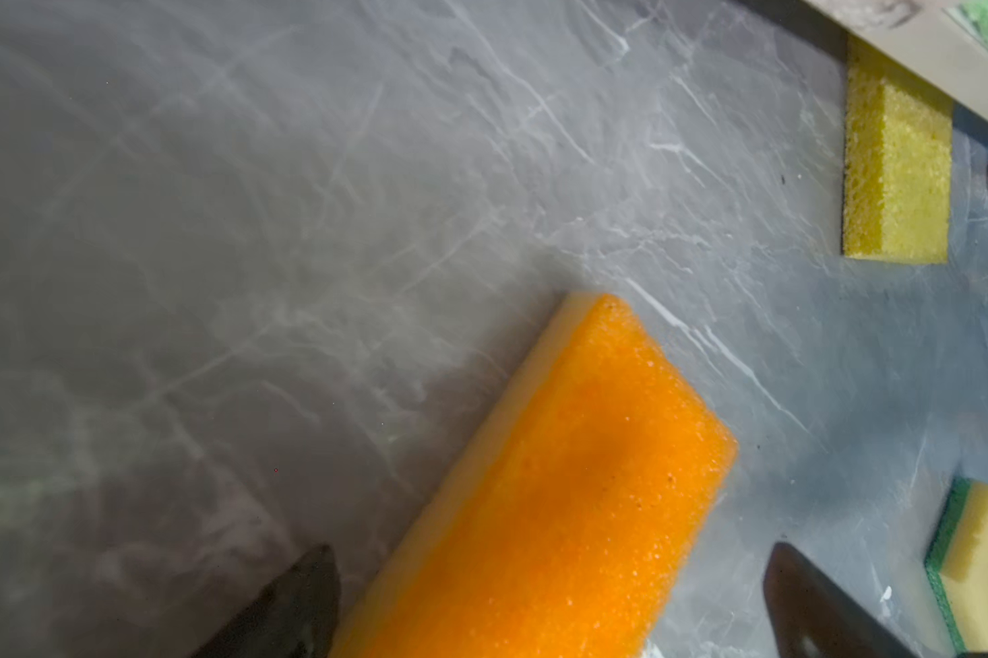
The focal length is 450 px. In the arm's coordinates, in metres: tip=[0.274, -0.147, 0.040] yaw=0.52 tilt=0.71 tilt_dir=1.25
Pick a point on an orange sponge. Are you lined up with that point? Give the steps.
Orange sponge: at (538, 517)
Spot straight below the gripper: (528, 554)
Error right in the picture ≈ 0.003 m
Error up in the picture ≈ 0.007 m
Picture right, in the arm's axes = (cos(yaw), sin(yaw)) = (cos(0.52), sin(0.52)) = (0.868, 0.497)
Picture up, in the arm's axes = (-sin(yaw), cos(yaw)) = (-0.497, 0.868)
Move = error right × picture right + error up × picture up = 0.003 × (0.868, 0.497) + 0.007 × (-0.497, 0.868) = (-0.001, 0.008) m
Goal = tip + move = (0.274, -0.147) + (-0.001, 0.008) = (0.273, -0.139) m
Distance to move = √((-0.001)² + 0.008²) = 0.008 m
Lined up (within 0.02 m)? 0.008 < 0.02, so yes
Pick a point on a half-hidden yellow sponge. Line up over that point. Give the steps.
Half-hidden yellow sponge: at (896, 174)
Spot straight below the gripper: (528, 554)
Error right in the picture ≈ 0.190 m
Error up in the picture ≈ 0.106 m
Picture right, in the arm's axes = (cos(yaw), sin(yaw)) = (cos(0.52), sin(0.52)) = (0.868, 0.497)
Picture up, in the arm's axes = (-sin(yaw), cos(yaw)) = (-0.497, 0.868)
Move = error right × picture right + error up × picture up = 0.190 × (0.868, 0.497) + 0.106 × (-0.497, 0.868) = (0.112, 0.186) m
Goal = tip + move = (0.274, -0.147) + (0.112, 0.186) = (0.386, 0.039) m
Distance to move = √(0.112² + 0.186²) = 0.217 m
Already lined up (within 0.02 m)? 0.217 ≥ 0.02, so no
